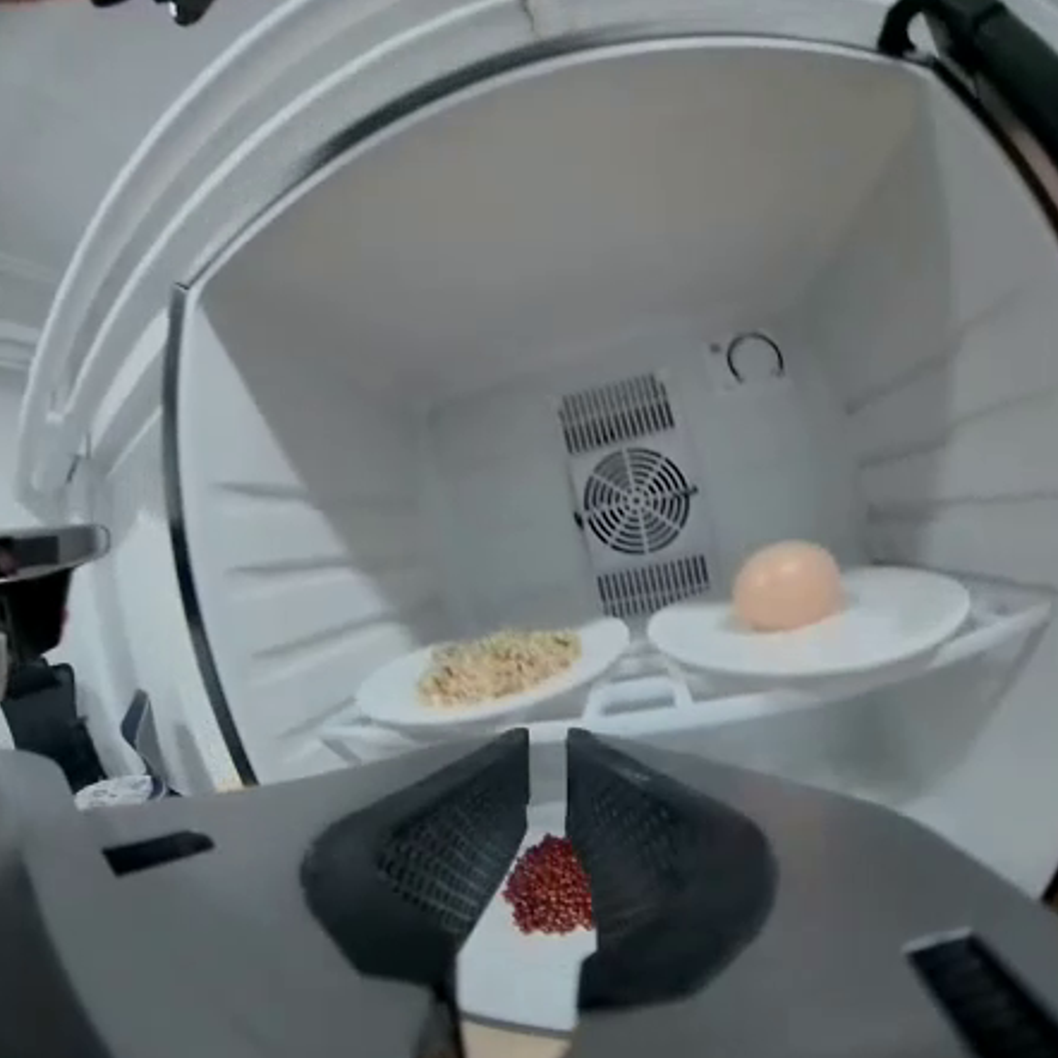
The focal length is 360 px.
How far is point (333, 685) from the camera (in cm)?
17.7
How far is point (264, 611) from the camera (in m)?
0.15
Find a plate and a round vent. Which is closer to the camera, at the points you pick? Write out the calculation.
Plate: pixel (391, 700), depth ~ 15.8 cm
Round vent: pixel (635, 491), depth ~ 27.4 cm
Comparison: 15.8 < 27.4
Closer: plate
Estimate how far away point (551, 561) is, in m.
0.30
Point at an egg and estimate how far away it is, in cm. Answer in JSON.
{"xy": [788, 585], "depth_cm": 15.1}
